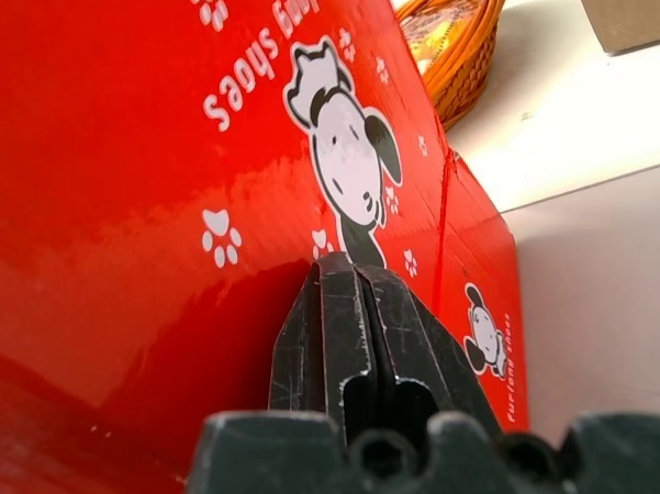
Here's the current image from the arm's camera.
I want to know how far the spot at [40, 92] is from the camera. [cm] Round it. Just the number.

7

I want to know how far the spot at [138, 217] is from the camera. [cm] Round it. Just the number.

7

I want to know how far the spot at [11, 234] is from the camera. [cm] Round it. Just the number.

6

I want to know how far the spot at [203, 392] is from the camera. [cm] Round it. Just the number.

7

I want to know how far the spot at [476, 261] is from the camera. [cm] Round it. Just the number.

18

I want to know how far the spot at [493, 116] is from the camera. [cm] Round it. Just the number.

35

